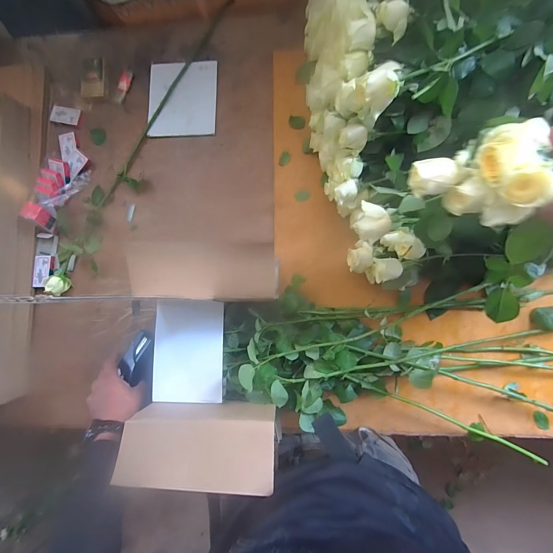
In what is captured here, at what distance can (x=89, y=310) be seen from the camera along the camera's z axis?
569 millimetres

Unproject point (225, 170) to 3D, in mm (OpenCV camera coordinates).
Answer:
(-116, -233, 611)

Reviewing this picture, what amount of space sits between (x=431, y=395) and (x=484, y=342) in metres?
0.139

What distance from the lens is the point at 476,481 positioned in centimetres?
123.6

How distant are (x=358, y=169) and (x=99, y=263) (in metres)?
0.560

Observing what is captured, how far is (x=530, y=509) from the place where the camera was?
1.230m

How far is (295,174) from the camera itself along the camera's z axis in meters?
0.607

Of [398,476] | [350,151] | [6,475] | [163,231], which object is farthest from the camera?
[6,475]

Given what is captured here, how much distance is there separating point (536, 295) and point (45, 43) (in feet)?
4.060

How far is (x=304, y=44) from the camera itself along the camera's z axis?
606 millimetres

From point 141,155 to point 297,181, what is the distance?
0.360m

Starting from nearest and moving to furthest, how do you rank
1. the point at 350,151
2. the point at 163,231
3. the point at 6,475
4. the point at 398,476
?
the point at 398,476, the point at 350,151, the point at 163,231, the point at 6,475

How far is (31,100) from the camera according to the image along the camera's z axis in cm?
61.2

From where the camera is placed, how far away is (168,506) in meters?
1.241

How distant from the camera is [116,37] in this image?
65.4 cm

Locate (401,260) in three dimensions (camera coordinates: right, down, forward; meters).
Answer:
(0.209, -0.029, 0.503)

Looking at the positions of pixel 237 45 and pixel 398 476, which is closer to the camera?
pixel 398 476

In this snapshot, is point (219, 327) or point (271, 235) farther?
point (271, 235)

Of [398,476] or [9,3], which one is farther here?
[9,3]

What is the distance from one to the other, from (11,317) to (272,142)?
25.86 inches

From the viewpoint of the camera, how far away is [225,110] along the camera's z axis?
2.040 ft

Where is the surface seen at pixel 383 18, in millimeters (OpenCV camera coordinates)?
(150, -368, 408)

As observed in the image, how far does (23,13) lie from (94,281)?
0.710 metres
